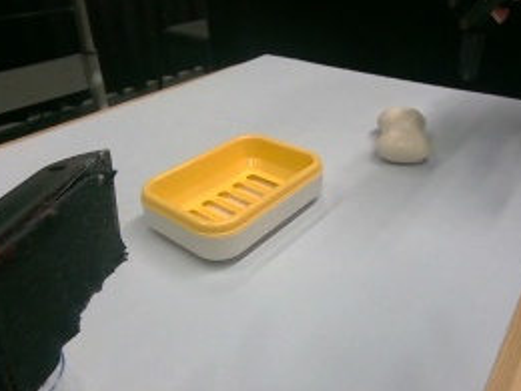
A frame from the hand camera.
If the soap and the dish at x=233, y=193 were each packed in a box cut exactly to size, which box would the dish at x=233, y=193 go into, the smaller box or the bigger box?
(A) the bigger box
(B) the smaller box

A

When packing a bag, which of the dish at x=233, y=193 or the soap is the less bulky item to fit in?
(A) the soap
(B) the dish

A

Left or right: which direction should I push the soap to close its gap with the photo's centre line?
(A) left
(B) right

A

